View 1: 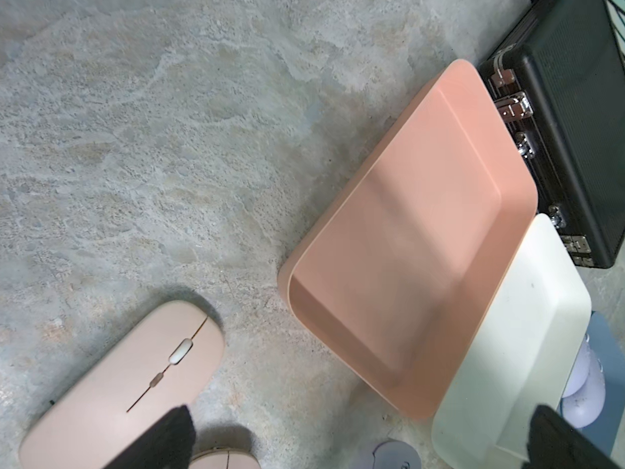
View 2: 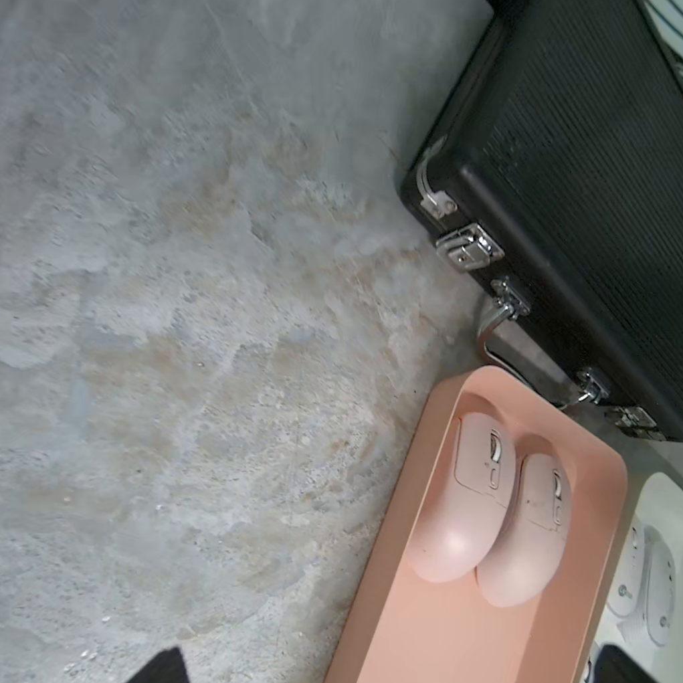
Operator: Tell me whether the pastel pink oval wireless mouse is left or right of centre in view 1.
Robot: Left
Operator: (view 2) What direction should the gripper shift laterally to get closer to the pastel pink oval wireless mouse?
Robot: Right
